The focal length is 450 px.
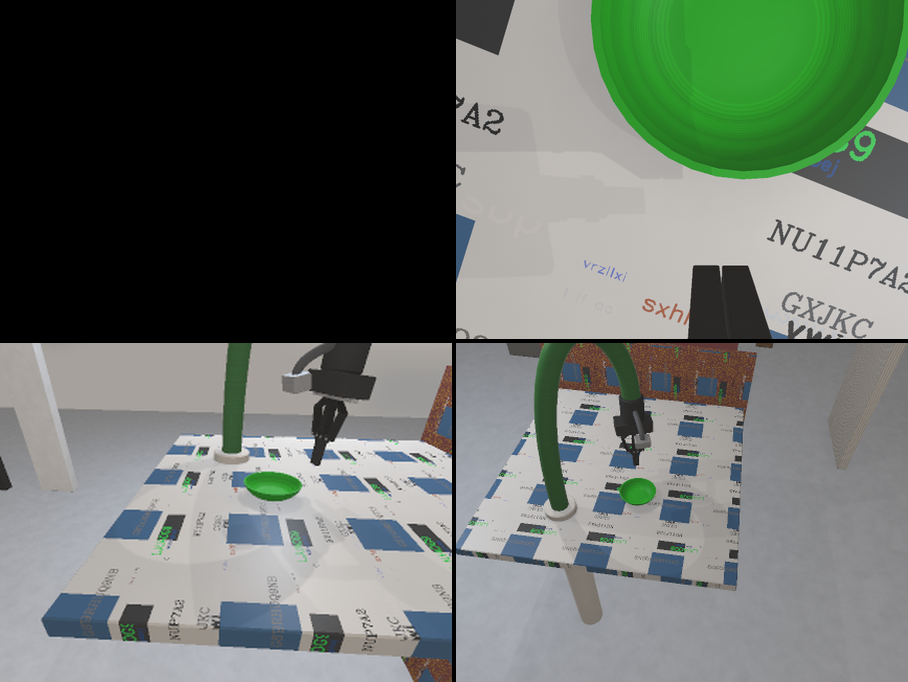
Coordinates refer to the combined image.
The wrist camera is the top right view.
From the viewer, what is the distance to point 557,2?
0.569ft

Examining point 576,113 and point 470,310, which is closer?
point 576,113

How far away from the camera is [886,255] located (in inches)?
7.74

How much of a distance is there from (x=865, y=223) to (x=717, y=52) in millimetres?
97

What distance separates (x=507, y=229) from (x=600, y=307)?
0.179 ft

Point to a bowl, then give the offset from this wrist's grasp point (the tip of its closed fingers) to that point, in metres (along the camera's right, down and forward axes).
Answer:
(750, 76), offset (0.015, -0.070, 0.039)

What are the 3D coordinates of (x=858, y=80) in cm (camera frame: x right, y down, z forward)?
(6.4, -3.2, 16.4)

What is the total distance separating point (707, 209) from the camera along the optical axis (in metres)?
0.192

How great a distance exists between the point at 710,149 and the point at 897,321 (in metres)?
0.122

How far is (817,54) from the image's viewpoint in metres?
0.173

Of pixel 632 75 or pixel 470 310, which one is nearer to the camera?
pixel 632 75

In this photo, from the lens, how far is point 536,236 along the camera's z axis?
0.196 m

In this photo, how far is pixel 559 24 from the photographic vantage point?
0.175 m

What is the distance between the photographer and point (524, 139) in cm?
18.6

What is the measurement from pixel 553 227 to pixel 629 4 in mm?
99

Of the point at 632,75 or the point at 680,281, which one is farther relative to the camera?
the point at 680,281

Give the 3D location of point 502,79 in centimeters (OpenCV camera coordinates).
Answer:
(-7.3, -3.6, 18.0)

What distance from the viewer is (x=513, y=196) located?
192 millimetres
